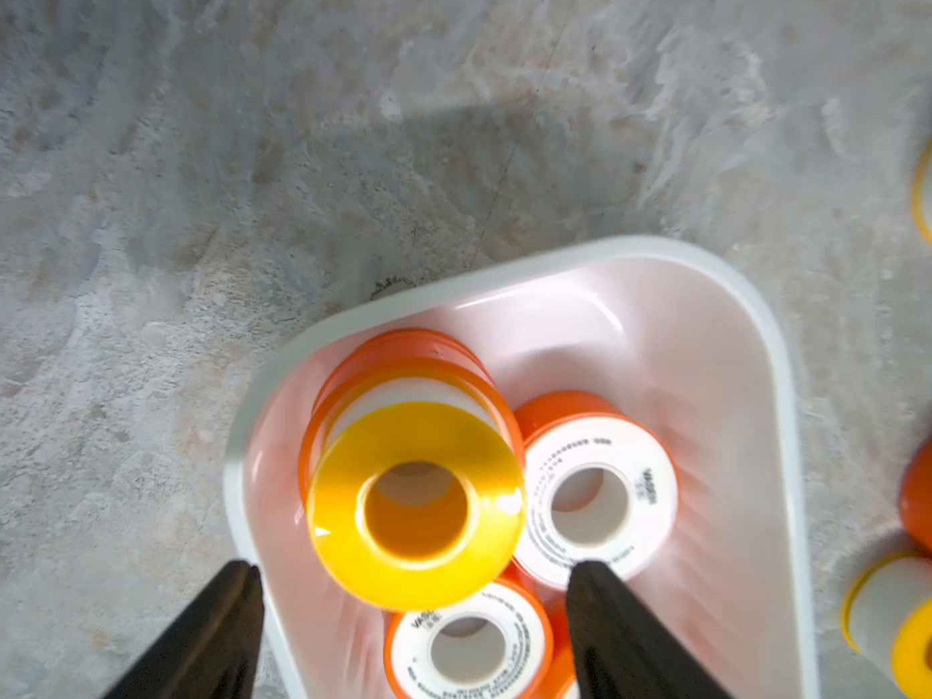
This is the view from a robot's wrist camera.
- the yellow roll at (384, 512) physical width: 2.3 inches.
- the white storage box depth from viewpoint: 7.3 inches.
